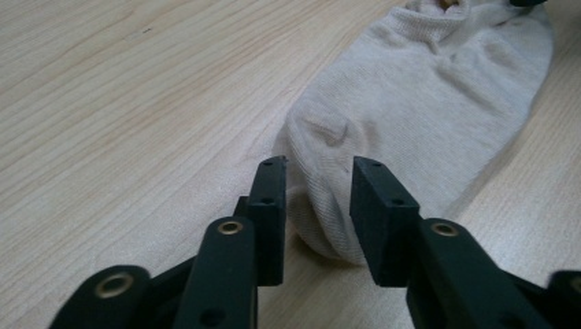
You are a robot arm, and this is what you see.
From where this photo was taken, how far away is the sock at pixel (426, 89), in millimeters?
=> The sock at pixel (426, 89) sits about 148 millimeters away.
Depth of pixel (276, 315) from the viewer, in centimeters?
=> Maybe 11.0 centimeters.
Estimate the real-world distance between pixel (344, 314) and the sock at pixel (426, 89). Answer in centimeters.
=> Straight line: 11.1 centimeters.
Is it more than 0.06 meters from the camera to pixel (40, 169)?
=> yes
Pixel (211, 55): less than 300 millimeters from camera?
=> yes
